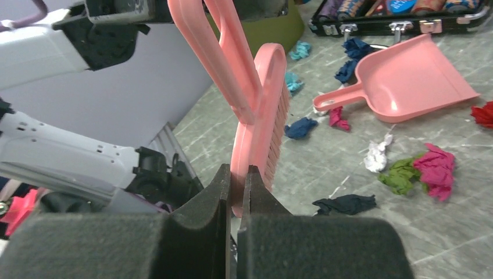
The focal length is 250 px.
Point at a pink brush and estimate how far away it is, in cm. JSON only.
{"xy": [249, 79], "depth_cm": 12.7}
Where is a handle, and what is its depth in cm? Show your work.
Location: (348, 95)
Endpoints: (314, 106), (363, 90)
Apparent size = sqrt((363 - 314)^2 + (106 - 90)^2) = 52 px
True size: about 8.1 cm
Distance = focal length * true size / apparent size = 250 * 8.1 / 52 = 38.9 cm
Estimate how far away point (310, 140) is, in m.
0.450
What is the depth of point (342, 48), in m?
0.509
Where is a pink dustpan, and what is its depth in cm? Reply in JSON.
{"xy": [411, 83], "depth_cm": 38.7}
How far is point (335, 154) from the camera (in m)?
0.408
